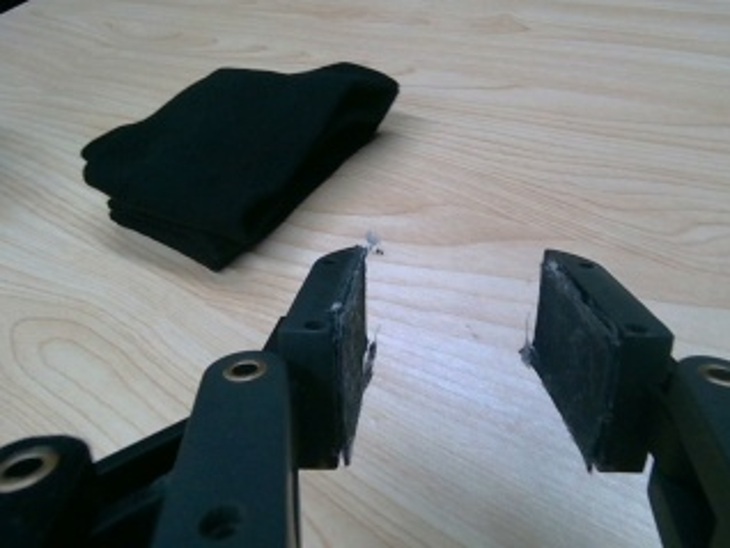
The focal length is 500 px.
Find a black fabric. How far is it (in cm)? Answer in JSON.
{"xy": [205, 173], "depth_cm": 20.3}
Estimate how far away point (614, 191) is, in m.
0.202
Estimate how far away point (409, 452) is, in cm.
14.5
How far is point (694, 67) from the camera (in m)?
0.250
